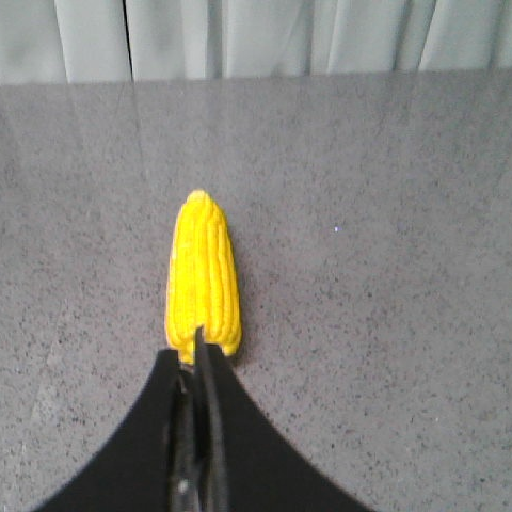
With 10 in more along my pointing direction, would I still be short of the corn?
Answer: no
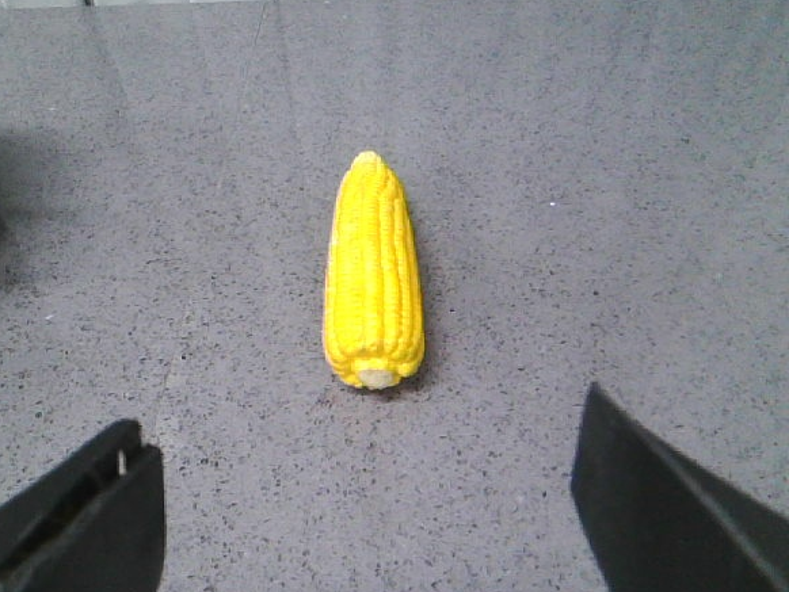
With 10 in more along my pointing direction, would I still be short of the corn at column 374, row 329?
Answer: no
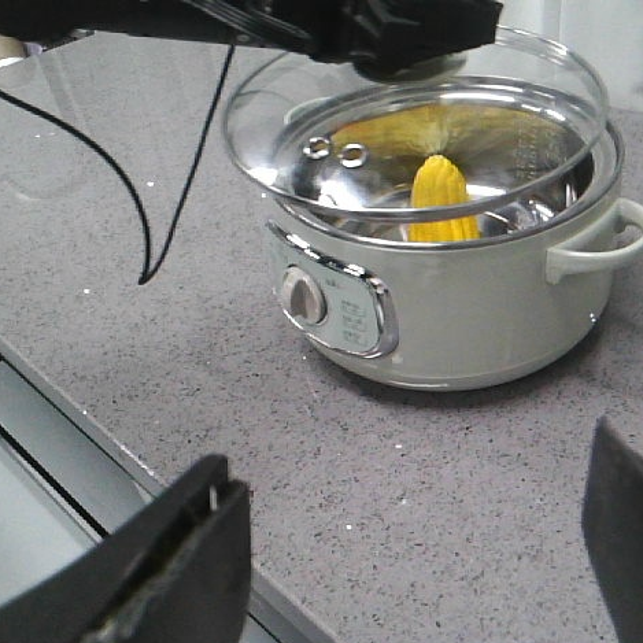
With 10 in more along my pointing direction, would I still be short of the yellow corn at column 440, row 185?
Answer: yes
